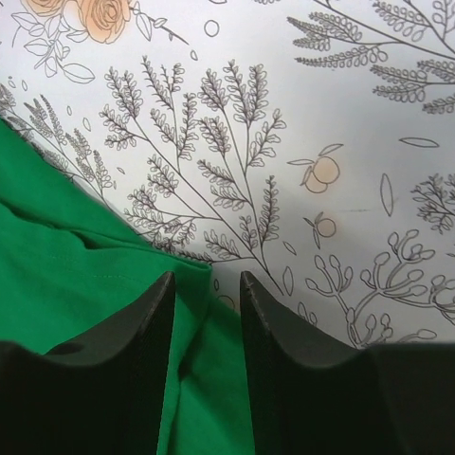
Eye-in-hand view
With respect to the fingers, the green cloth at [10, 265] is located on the left.
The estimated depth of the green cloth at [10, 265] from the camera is 21.0 cm.
